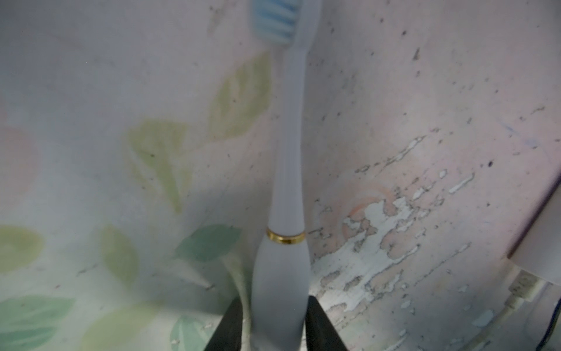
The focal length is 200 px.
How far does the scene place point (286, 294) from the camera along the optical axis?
7.8 cm

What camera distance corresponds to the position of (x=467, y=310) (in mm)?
147

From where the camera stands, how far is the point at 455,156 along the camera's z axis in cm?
9.7

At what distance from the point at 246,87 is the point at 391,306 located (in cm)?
14.2

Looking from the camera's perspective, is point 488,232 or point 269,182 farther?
point 488,232

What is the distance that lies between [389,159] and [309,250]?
53mm

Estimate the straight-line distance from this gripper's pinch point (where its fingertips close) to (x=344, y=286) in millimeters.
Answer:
40

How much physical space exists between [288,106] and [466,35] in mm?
78

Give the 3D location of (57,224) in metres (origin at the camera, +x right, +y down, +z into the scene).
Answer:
(-0.072, 0.011, 0.065)

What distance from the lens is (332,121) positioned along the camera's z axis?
0.08 metres

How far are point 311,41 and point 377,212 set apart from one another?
0.07m

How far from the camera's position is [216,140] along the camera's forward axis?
69 millimetres

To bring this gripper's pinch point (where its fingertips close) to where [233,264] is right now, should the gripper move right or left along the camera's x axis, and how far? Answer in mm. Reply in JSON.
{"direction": "left", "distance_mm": 18}

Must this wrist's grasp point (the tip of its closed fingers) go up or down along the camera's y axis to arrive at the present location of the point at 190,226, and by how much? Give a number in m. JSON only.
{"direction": "up", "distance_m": 0.037}

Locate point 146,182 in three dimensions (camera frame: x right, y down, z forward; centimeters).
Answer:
(-4.4, -0.2, 6.8)

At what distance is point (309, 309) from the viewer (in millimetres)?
81

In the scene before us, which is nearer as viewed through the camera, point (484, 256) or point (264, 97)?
point (264, 97)

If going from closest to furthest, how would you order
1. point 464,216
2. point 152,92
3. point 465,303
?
point 152,92 → point 464,216 → point 465,303

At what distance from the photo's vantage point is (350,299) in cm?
11.2

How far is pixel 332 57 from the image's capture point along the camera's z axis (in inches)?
2.71

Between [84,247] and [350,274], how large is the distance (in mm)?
116

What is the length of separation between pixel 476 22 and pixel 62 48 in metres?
0.14

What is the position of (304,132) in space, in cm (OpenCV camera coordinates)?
(1.1, -2.0, 7.5)

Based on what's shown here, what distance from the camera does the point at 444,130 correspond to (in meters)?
0.09

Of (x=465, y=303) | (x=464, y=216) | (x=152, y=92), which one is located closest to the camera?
(x=152, y=92)

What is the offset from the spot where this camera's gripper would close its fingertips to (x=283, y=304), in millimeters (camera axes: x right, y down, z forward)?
(4, -7, -17)

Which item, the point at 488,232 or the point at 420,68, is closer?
the point at 420,68
